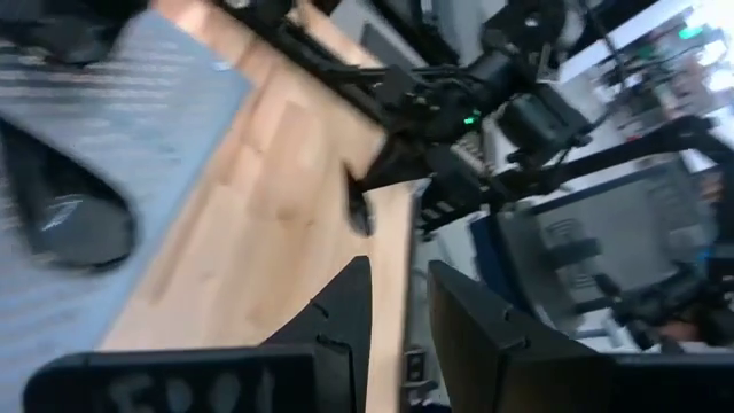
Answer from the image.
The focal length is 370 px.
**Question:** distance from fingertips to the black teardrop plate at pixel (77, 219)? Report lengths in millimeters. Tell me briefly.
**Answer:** Right now, the black teardrop plate at pixel (77, 219) is 199 mm from the gripper tips.

